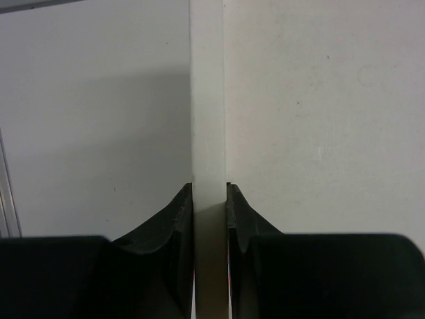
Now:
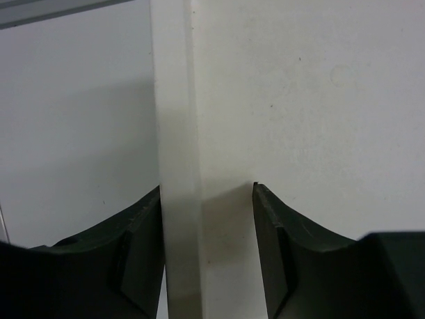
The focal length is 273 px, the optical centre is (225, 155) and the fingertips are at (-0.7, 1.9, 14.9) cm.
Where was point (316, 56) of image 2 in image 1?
[345, 54]
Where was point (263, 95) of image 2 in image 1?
[290, 92]
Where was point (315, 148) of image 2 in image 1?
[339, 146]
